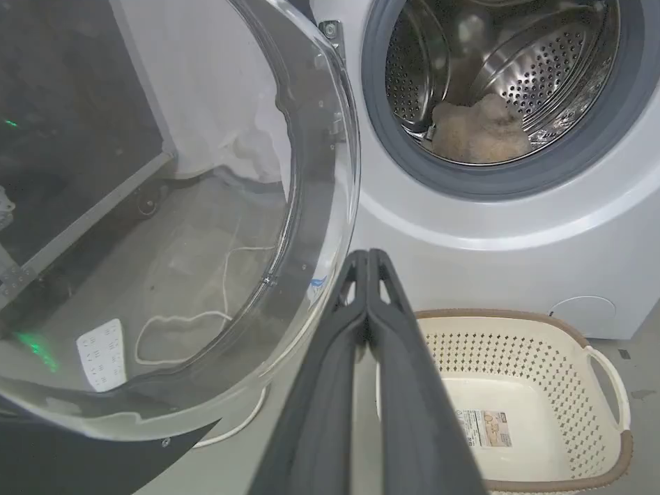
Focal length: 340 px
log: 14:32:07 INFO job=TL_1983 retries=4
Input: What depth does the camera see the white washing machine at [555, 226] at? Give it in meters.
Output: 0.47 m
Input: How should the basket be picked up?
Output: Grip it by the handle or rim and lift it level.
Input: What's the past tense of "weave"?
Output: Wove
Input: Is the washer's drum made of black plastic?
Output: No, it's shiny silver metal.
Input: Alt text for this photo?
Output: A gripper points toward an open front-loading washer with a fluffy item in its drum and a laundry basket below.
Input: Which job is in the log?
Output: TL_1983
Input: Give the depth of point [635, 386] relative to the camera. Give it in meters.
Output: 0.53 m
